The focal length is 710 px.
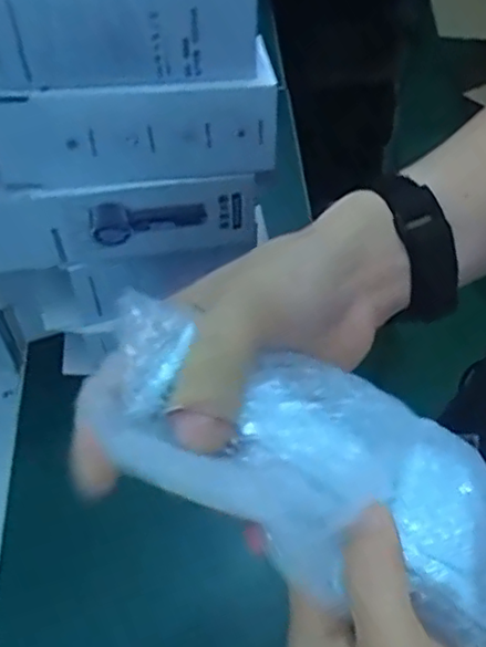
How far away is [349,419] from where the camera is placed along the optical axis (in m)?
0.26

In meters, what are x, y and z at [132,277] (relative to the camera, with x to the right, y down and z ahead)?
(-0.088, -0.037, 0.602)

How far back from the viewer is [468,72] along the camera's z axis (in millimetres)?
1849

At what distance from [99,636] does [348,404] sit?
613 mm

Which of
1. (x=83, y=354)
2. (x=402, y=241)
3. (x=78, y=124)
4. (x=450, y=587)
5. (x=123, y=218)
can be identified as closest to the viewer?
(x=450, y=587)

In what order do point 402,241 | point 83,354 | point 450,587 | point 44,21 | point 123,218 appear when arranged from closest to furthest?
point 450,587 < point 402,241 < point 44,21 < point 123,218 < point 83,354

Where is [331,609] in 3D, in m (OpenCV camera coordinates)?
(0.034, 0.110, 0.265)

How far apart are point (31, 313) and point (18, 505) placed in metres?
0.20

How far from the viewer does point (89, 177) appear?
0.52m

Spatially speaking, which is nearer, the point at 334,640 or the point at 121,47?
the point at 334,640

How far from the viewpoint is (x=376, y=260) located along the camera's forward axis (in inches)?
11.98

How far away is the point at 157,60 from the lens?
0.48 m

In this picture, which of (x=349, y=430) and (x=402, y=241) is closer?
(x=349, y=430)

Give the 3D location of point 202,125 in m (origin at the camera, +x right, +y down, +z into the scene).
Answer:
(-0.026, -0.137, 0.510)

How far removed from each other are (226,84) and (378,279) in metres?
0.24

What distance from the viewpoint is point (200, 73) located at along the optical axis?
488 millimetres

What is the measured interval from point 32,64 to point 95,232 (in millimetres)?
134

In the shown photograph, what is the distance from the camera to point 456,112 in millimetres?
2006

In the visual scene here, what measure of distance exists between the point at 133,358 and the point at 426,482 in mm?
117

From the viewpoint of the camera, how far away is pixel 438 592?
0.804 feet

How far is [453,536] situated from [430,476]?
24 mm

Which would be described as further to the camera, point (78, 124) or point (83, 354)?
point (83, 354)

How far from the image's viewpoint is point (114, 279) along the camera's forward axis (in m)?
0.60
